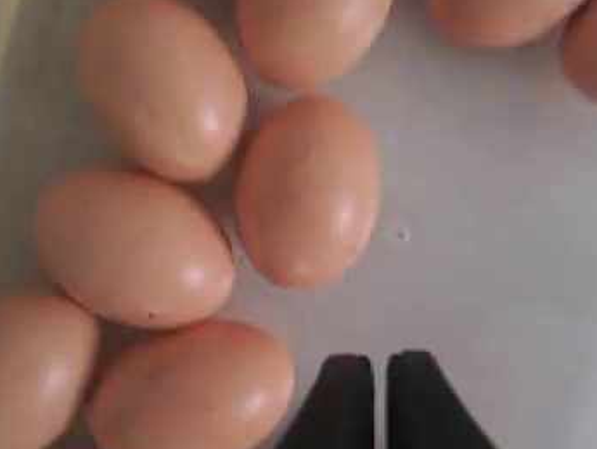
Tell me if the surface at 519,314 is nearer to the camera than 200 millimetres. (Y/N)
N
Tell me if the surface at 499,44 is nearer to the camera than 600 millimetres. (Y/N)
Y
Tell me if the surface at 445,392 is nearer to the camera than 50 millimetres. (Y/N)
N
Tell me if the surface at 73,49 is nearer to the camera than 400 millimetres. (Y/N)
Y
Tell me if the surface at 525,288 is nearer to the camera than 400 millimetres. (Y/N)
Y
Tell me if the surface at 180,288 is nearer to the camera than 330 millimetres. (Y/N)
Y
